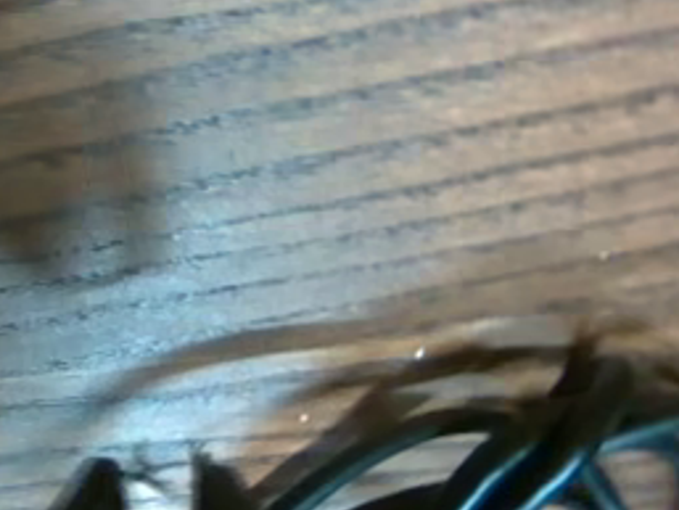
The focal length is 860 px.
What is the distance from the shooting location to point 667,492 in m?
0.17

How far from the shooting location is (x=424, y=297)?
124 millimetres

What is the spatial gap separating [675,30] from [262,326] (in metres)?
0.06

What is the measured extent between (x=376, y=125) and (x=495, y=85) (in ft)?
0.05

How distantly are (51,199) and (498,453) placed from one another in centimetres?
7.6

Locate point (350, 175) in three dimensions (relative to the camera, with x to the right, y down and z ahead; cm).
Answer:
(0.1, -1.0, 10.8)

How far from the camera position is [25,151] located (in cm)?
9.2

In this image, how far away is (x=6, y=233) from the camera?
9.7 cm

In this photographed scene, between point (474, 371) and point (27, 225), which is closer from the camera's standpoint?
point (27, 225)

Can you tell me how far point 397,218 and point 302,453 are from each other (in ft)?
0.14

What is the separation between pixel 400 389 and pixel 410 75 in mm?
52

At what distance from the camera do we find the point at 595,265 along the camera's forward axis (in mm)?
131

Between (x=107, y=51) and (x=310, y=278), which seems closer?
(x=107, y=51)

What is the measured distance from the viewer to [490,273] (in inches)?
4.95

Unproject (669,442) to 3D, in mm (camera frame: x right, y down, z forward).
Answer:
(53, 31, 157)

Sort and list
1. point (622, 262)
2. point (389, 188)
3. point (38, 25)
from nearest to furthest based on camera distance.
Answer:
point (38, 25) → point (389, 188) → point (622, 262)

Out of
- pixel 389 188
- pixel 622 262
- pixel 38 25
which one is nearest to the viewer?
pixel 38 25

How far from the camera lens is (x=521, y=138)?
11.4 cm

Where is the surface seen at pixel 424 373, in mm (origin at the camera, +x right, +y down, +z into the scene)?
(12, 17, 133)

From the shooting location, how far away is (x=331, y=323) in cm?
12.2

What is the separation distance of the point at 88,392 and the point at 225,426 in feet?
0.07

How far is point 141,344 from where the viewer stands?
113mm

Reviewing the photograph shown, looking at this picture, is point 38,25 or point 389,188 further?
point 389,188
